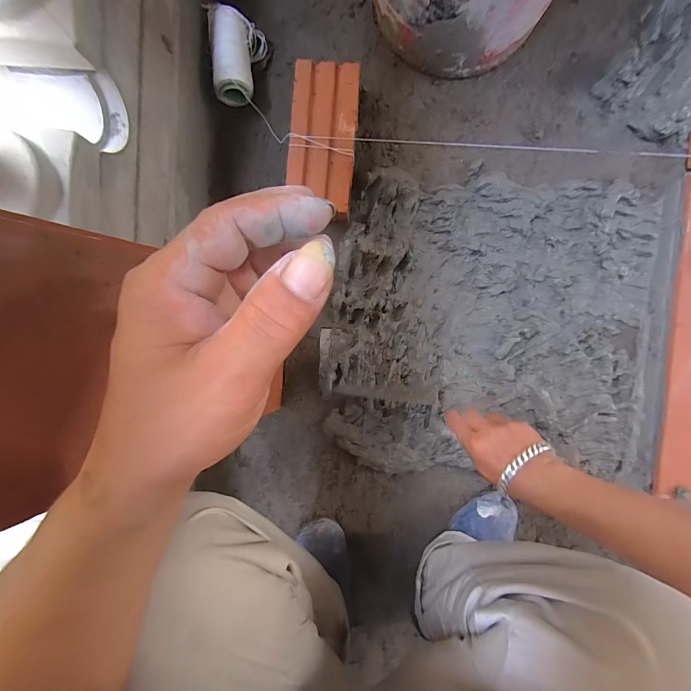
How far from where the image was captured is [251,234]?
138 mm

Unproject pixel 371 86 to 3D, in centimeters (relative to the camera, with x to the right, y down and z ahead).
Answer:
(4.0, -40.1, 51.4)

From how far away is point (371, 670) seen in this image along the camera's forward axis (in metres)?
0.571

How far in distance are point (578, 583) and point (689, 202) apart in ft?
1.951

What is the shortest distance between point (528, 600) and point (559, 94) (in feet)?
2.161

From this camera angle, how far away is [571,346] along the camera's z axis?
1.705ft

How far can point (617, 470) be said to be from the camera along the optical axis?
20.86 inches

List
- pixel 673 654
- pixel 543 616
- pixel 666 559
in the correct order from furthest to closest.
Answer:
pixel 666 559
pixel 543 616
pixel 673 654

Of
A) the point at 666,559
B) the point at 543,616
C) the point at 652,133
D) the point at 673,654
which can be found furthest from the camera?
the point at 652,133

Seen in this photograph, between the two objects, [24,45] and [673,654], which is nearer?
[673,654]

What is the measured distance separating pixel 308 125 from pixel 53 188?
0.320m

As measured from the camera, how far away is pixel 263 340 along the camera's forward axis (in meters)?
0.117

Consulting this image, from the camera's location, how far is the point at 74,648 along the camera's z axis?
0.163m

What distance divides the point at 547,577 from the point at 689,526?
0.148 meters

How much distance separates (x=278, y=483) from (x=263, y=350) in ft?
1.663

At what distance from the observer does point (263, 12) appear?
1.670 ft

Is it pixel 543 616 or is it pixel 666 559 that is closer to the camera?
pixel 543 616

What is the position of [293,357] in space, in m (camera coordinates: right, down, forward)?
(-0.086, 0.020, 0.550)

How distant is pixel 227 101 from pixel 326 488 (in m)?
0.625

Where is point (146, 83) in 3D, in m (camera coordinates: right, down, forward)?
(-0.233, -0.307, 0.389)

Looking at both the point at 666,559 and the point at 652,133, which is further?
the point at 652,133

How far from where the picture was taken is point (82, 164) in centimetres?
32.2

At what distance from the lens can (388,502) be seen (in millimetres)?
553
